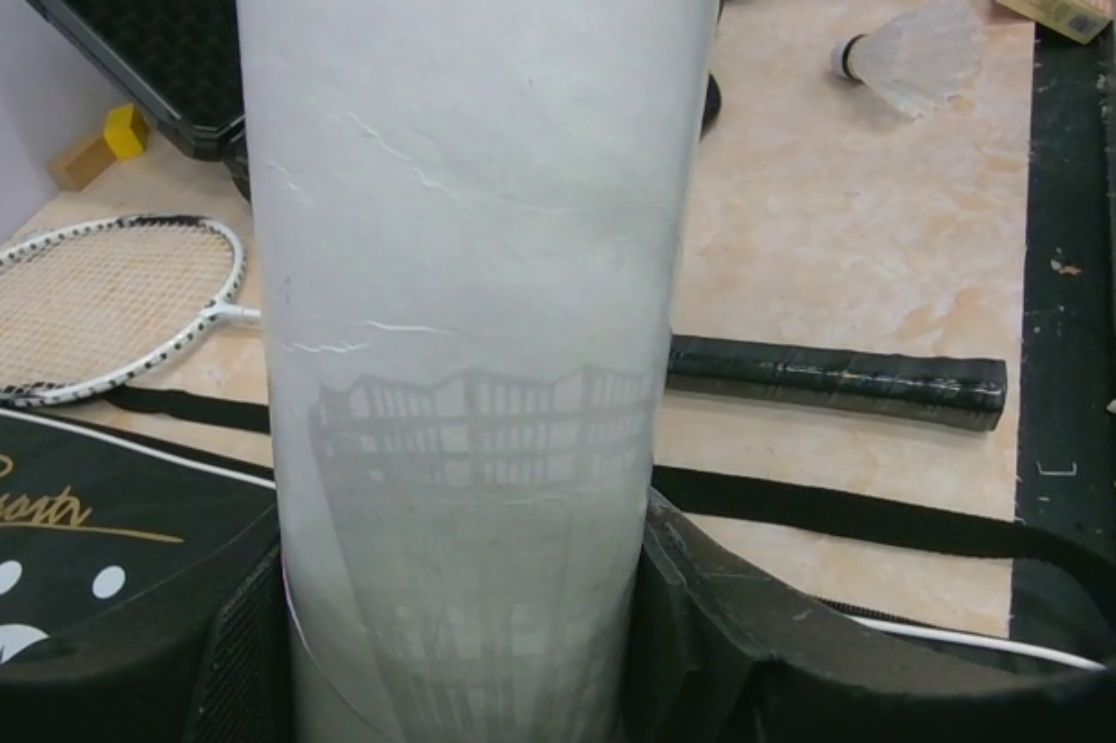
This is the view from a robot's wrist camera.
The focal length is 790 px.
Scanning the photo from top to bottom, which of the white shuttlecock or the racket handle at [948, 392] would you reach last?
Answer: the racket handle
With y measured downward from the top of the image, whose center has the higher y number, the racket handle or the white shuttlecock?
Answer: the racket handle
